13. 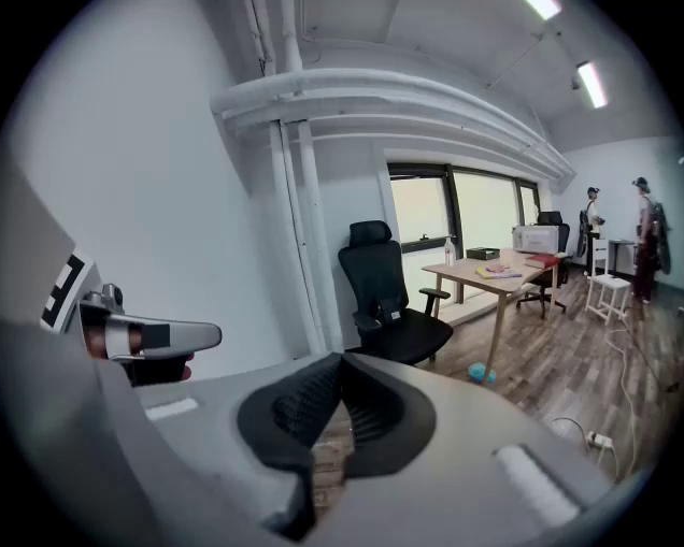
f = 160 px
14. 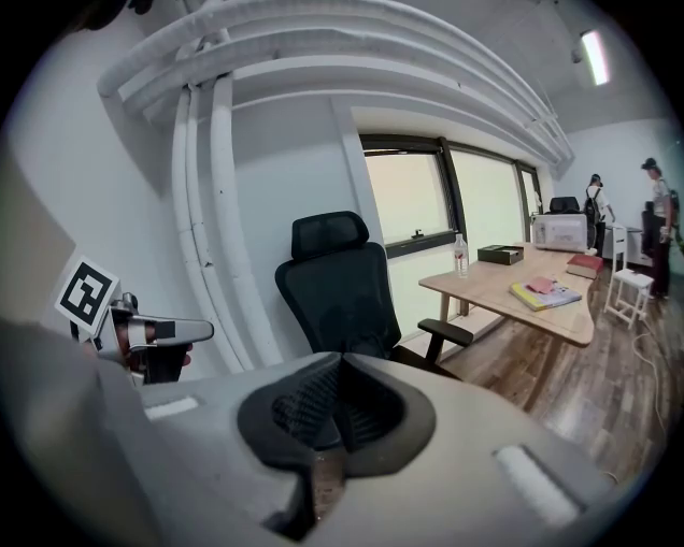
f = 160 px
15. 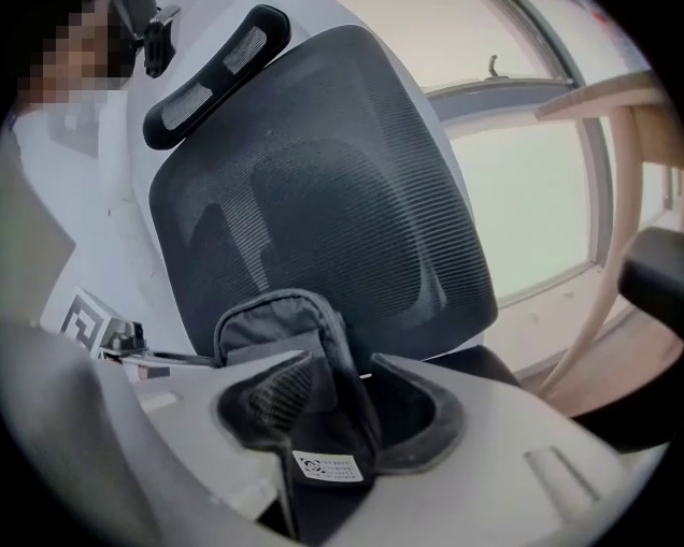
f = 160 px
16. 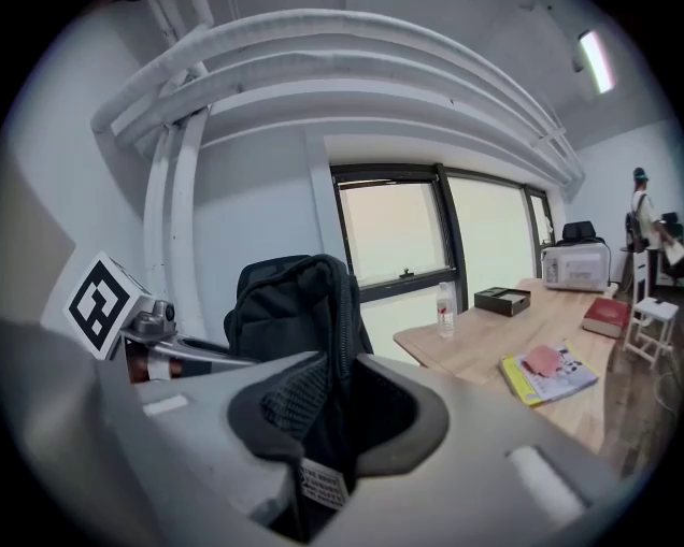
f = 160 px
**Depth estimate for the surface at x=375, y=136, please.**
0.750 m

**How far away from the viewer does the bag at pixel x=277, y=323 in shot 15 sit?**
0.132 m

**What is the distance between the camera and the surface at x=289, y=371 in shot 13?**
0.078 m

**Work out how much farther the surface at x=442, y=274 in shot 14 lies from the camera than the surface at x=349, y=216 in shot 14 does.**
0.158 m

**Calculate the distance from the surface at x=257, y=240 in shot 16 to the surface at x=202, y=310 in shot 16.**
0.444 m

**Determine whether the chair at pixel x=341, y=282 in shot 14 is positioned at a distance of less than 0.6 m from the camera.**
no

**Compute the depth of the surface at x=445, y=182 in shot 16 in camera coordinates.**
1.069 m

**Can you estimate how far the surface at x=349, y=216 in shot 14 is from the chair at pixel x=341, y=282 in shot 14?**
0.308 m

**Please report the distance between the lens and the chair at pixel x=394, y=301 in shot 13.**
1.171 m

